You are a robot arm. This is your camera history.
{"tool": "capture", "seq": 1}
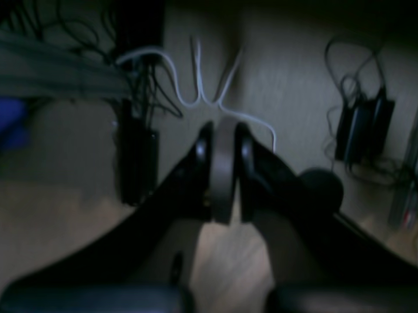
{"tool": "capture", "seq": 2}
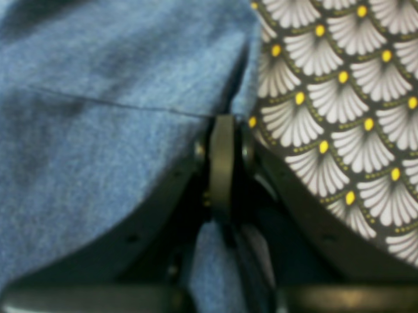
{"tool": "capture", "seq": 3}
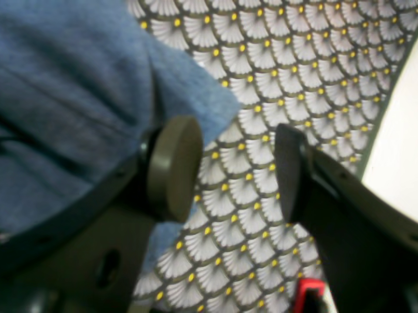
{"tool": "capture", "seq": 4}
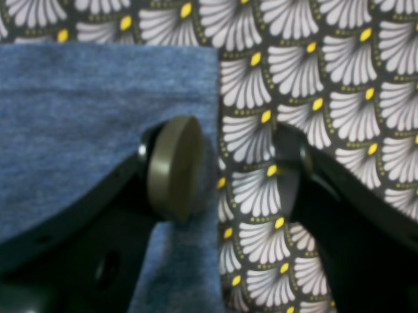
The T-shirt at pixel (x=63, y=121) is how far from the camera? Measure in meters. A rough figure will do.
0.11
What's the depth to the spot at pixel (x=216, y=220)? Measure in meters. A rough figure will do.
0.12
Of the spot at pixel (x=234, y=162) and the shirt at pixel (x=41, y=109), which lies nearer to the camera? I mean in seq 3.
shirt at pixel (x=41, y=109)
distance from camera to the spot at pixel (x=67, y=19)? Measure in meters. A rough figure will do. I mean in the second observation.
0.12
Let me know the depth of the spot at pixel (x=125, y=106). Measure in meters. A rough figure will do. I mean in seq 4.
0.11
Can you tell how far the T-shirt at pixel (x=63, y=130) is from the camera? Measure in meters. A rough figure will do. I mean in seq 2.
0.12
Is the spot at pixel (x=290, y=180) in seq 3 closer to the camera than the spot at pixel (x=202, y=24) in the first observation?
yes
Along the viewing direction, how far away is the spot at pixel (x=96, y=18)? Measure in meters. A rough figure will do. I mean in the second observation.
0.12
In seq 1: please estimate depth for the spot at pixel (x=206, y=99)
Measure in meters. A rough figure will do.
0.49
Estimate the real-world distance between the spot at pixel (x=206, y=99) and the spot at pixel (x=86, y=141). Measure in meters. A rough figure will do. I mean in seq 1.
0.33
